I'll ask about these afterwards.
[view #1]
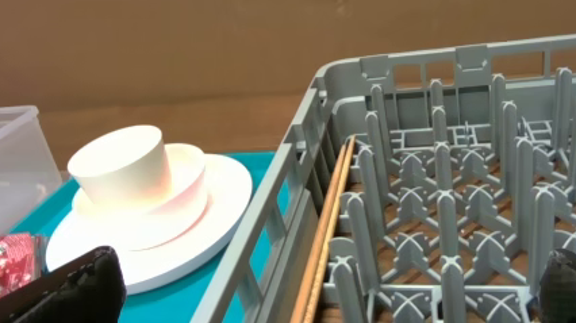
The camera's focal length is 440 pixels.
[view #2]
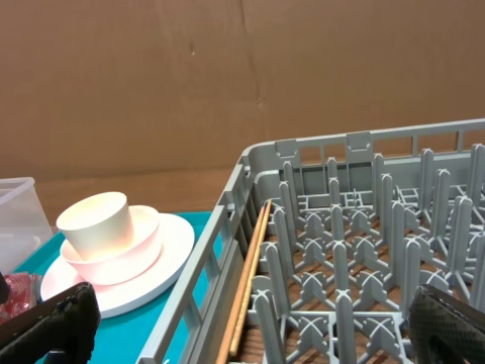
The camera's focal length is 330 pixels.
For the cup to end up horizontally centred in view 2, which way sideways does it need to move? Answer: right
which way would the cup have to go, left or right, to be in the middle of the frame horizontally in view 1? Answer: right
